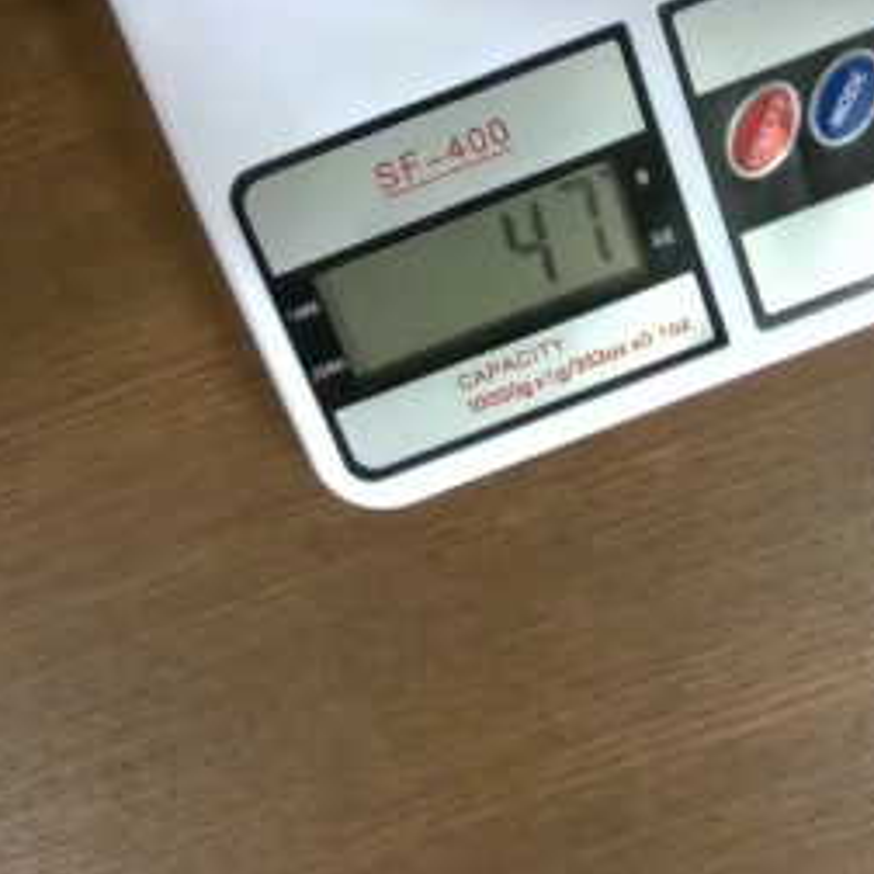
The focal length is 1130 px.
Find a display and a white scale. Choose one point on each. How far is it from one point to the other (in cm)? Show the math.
Display: pixel (539, 247), depth ≈ 18.6 cm
White scale: pixel (632, 46), depth ≈ 17.8 cm
Gap in the image plane ≈ 3.4 cm
Depth gap = 18.6 - 17.8 = 0.8 cm
Straight-line distance = √(gap in the image plane² + depth gap²) = √(3.4² + 0.8²) = 3.5 cm
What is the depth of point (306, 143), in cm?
17.9
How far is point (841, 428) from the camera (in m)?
0.211
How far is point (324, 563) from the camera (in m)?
0.213
